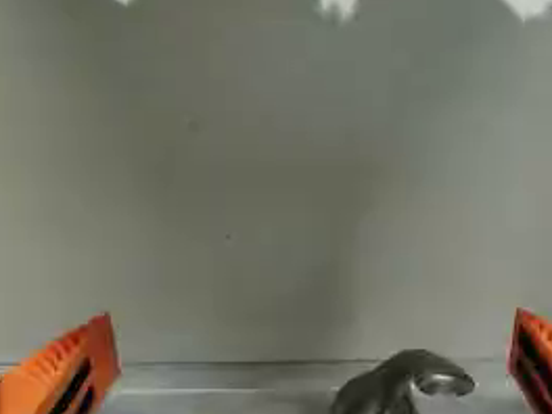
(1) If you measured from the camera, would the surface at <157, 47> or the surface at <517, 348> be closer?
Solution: surface at <517, 348>
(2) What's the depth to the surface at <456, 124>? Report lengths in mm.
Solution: 282
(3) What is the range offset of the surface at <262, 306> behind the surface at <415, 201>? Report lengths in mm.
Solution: 52
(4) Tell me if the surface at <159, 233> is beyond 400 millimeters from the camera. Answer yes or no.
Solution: no
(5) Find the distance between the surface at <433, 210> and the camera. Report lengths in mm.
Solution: 315
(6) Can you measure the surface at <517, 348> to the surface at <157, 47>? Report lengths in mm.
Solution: 215
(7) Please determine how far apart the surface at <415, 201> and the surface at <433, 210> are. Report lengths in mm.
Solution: 15
